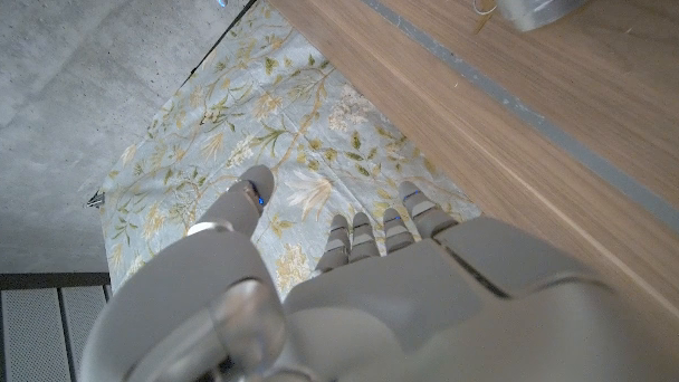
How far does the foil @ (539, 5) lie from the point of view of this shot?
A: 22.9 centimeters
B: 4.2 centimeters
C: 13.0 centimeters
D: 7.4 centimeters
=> C
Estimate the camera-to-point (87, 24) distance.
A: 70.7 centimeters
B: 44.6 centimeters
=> A
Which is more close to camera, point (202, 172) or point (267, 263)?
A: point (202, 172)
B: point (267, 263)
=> B
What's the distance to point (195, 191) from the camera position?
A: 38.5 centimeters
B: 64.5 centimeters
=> B
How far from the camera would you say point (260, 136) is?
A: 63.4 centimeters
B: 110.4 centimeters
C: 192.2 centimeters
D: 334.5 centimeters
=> A
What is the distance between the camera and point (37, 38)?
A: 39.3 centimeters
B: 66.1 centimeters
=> B
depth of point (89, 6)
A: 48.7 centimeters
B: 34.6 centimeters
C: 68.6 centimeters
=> C
